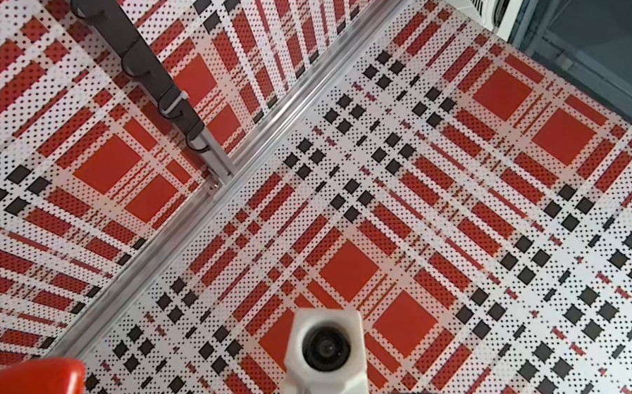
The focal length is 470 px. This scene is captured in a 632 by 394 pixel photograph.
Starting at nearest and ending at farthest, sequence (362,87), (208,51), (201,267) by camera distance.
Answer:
(208,51), (201,267), (362,87)

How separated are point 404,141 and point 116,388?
604 mm

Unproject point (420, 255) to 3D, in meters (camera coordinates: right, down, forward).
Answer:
(0.162, 0.087, 0.740)

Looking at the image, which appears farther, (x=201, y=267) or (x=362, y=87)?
(x=362, y=87)

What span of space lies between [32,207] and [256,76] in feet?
1.153

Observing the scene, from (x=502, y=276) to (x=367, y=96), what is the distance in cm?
35.5

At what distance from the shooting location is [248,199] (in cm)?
81.1

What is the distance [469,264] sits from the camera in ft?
2.381

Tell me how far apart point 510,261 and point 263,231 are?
388mm

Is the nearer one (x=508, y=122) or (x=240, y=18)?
(x=240, y=18)

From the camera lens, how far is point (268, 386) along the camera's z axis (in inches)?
27.91

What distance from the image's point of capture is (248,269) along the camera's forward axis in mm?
772

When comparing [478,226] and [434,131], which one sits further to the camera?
[434,131]

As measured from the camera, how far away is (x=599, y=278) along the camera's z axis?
694 millimetres

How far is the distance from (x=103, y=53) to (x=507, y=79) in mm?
620

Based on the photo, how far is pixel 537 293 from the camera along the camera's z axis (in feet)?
2.293

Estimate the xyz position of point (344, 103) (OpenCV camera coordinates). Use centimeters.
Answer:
(4.8, -14.7, 84.2)

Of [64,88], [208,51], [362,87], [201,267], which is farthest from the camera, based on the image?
[362,87]

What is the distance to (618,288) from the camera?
0.686 meters

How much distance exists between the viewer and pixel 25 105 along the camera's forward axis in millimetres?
481

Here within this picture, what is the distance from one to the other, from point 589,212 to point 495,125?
0.187 metres

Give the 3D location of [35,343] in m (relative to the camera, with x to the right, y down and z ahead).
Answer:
(-0.436, 0.215, 0.709)

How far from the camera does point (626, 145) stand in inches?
29.50
